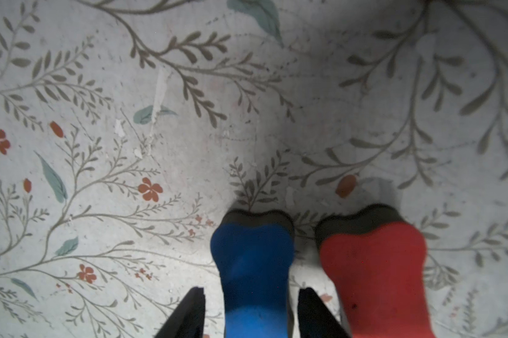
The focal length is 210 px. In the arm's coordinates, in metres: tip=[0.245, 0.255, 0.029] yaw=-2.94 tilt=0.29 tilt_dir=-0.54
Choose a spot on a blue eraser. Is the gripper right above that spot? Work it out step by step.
Blue eraser: at (255, 255)
Going straight down, the gripper lands at: (254, 298)
Error right in the picture ≈ 0.000 m
Error up in the picture ≈ 0.021 m
Picture right, in the arm's axes = (cos(yaw), sin(yaw)) = (cos(-2.94), sin(-2.94)) = (-0.980, -0.200)
Picture up, in the arm's axes = (-sin(yaw), cos(yaw)) = (0.200, -0.980)
Move = error right × picture right + error up × picture up = 0.000 × (-0.980, -0.200) + 0.021 × (0.200, -0.980) = (0.004, -0.021) m
New position = tip + move = (0.245, 0.255) + (0.004, -0.021) = (0.249, 0.234) m
Length of the move = √(0.004² + (-0.021)²) = 0.021 m
Lined up (within 0.02 m)? 0.021 ≥ 0.02, so no
